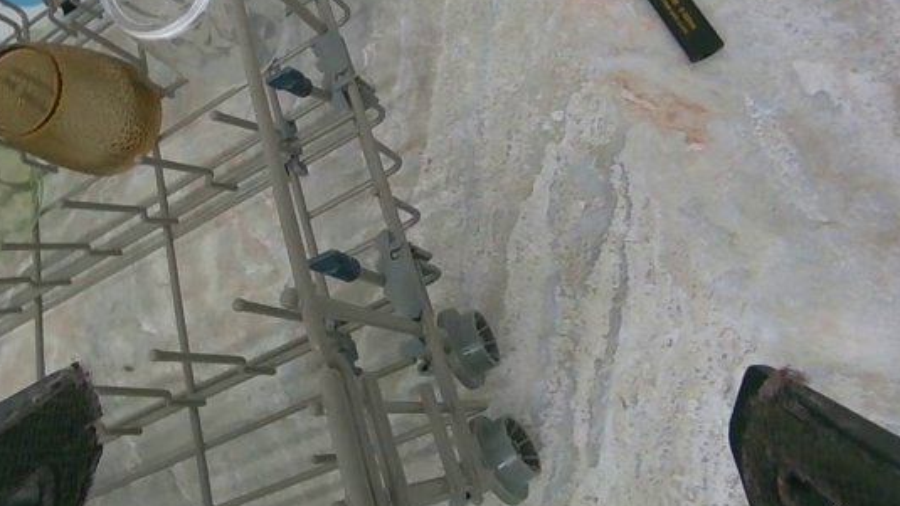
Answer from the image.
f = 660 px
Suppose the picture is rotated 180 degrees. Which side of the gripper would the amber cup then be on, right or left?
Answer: Right.
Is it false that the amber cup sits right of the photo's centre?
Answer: Yes.
